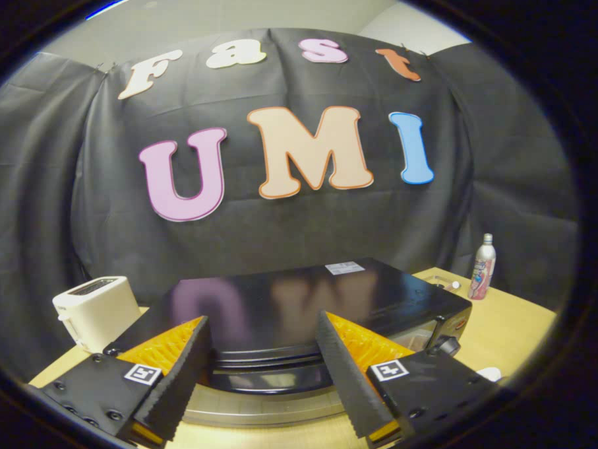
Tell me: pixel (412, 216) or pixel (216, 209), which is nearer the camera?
Pixel (216, 209)
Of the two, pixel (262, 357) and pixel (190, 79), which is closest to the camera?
Pixel (262, 357)
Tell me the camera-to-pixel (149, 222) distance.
55.8 cm
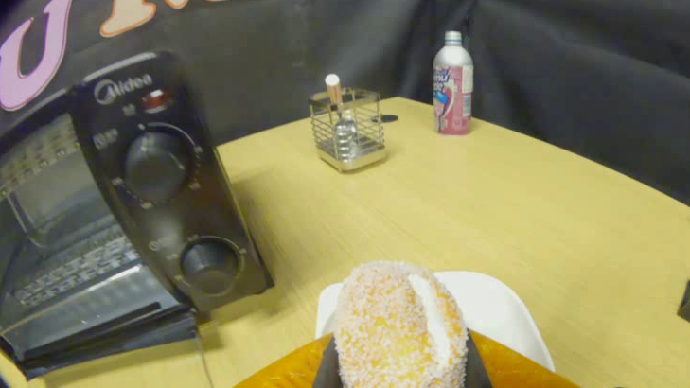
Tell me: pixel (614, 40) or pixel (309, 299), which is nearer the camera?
Pixel (309, 299)
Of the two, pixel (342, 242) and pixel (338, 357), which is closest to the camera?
Pixel (338, 357)
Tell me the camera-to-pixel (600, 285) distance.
16.9 cm
